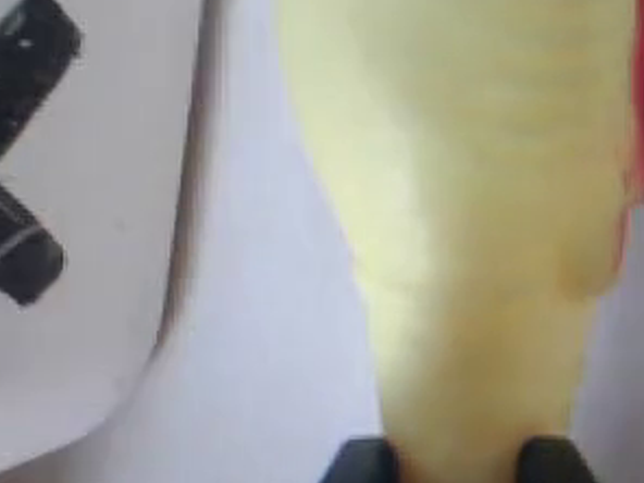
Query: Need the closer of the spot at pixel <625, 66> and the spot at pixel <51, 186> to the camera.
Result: The spot at pixel <625, 66>, it seems.
